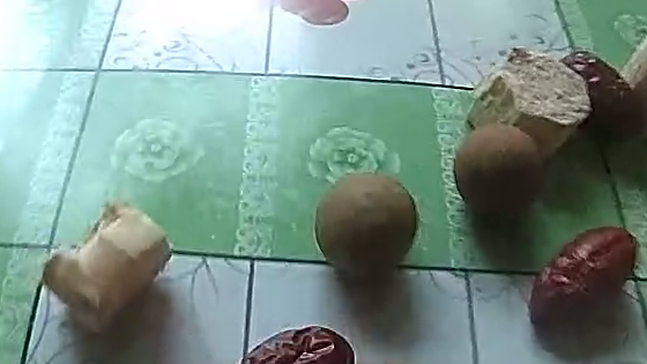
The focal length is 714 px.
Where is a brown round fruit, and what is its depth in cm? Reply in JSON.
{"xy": [364, 226], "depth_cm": 14.7}
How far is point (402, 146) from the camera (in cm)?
18.0
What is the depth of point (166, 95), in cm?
18.5
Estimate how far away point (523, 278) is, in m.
0.160
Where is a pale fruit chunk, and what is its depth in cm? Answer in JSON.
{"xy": [107, 262], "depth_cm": 13.3}
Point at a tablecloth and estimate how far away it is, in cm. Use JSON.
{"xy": [4, 35], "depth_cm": 19.7}
